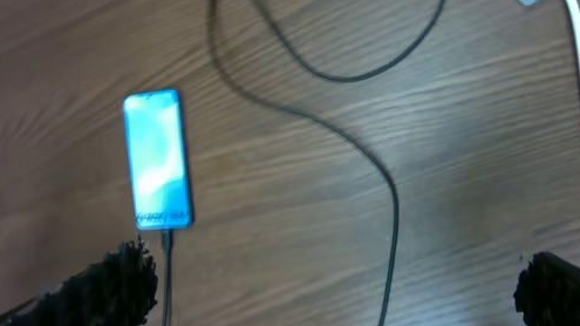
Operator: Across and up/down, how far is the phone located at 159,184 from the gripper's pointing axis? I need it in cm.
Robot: Left 21.7 cm, down 16.7 cm.
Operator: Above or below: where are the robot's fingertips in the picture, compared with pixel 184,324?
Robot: Above.
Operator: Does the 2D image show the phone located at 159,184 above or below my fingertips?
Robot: Above.
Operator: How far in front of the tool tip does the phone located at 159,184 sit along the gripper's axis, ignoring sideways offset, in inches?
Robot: About 11.8 in.
